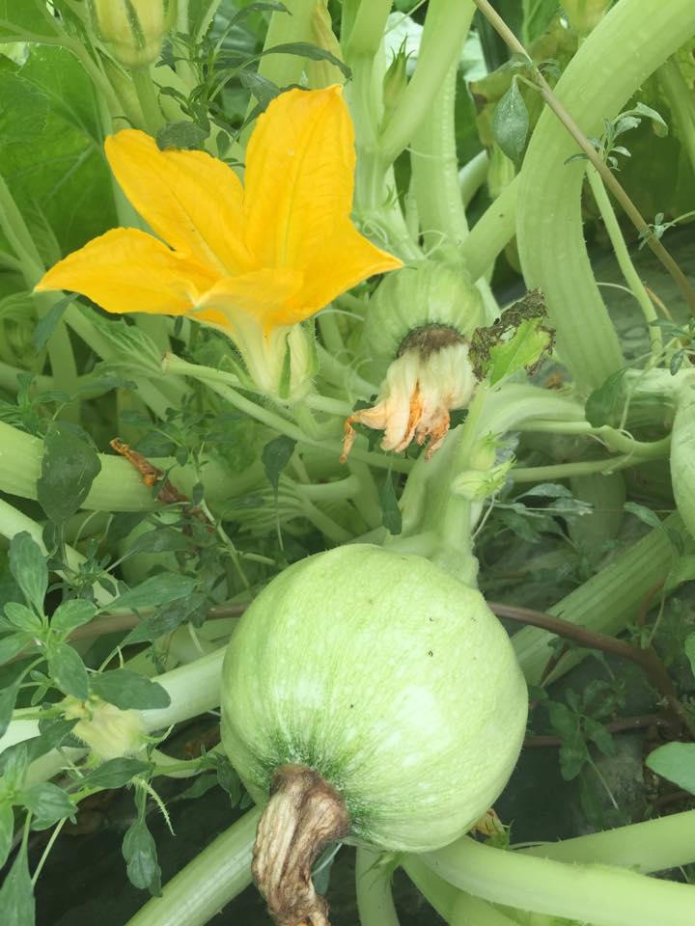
Question: Distance of the green leaf @ [66, 472] from the lens?
Answer: About 75.1 centimeters.

Question: Ignore everything else; how wide is the green leaf @ [66, 472]?
Answer: About 2.5 centimeters.

Question: From this photo, how wide is the yellow squash blossom @ [238, 234]?
Answer: About 12.8 centimeters.

